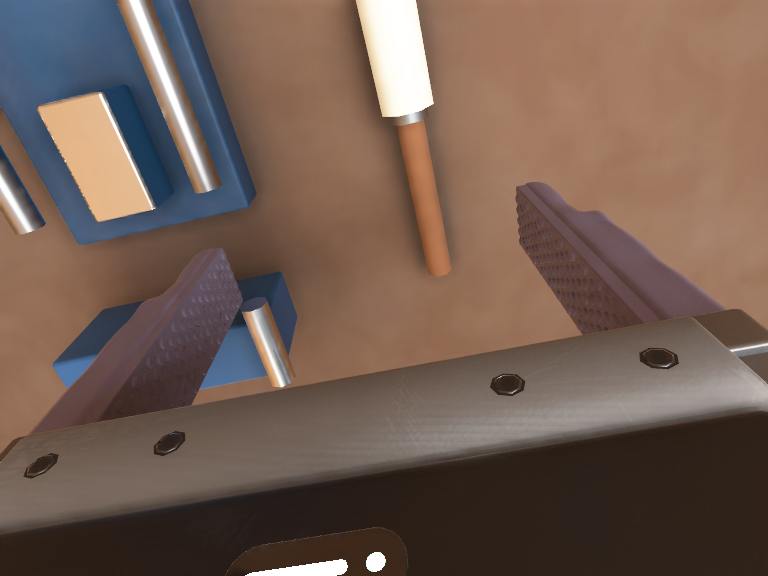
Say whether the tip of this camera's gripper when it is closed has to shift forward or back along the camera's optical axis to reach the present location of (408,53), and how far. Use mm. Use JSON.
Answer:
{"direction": "forward", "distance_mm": 19}

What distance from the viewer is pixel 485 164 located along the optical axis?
0.253 meters

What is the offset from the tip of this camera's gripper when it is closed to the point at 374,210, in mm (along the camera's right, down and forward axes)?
(-1, -26, 78)

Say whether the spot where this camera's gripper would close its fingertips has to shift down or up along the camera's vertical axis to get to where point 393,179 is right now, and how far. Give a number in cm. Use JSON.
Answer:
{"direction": "up", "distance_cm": 4.1}

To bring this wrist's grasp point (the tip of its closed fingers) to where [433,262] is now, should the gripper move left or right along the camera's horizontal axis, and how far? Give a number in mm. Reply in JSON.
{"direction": "right", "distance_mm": 31}

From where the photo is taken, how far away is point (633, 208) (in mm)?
268

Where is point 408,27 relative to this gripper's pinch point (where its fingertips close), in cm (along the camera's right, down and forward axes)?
(1.5, -9.2, 1.6)

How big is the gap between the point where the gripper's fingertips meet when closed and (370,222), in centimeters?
8.3

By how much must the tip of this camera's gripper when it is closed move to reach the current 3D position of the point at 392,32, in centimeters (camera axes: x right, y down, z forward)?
(0.8, -8.9, 1.5)

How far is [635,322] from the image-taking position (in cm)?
9.4

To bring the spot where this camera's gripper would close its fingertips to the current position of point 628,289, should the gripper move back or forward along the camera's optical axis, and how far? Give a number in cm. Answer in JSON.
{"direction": "back", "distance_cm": 8.2}

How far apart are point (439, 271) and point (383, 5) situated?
0.131m

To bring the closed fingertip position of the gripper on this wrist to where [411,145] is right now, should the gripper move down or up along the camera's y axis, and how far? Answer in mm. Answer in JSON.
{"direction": "up", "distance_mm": 52}

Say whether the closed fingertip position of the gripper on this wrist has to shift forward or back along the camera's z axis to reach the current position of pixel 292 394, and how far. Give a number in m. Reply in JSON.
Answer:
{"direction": "back", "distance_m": 0.108}

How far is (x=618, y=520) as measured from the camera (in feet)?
0.155

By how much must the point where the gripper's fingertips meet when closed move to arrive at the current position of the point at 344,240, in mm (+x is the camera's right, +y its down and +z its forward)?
(-18, -10, 85)

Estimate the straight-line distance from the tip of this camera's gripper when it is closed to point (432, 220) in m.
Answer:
0.075

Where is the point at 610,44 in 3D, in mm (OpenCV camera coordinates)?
(107, -115, 229)

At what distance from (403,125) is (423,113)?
11mm

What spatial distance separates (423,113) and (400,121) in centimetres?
1.1
